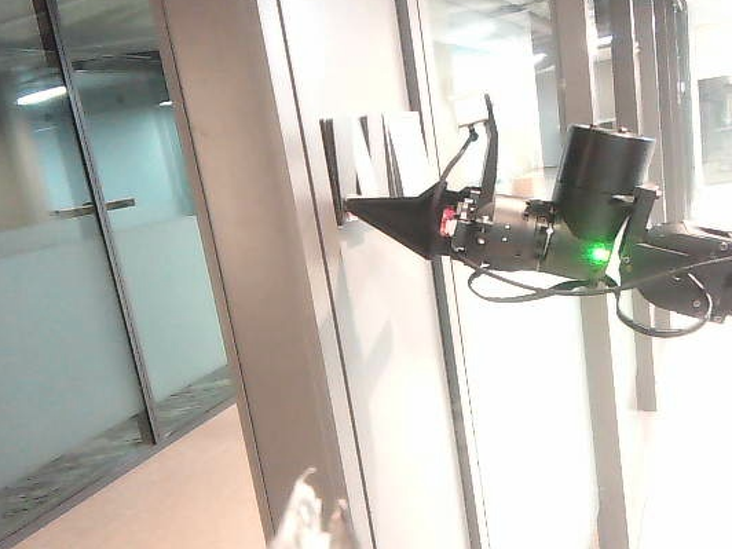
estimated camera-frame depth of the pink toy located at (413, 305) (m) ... No pink toy in view.
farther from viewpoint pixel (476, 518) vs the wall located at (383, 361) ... pixel (476, 518)
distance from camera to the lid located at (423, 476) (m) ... Can't see any lid.
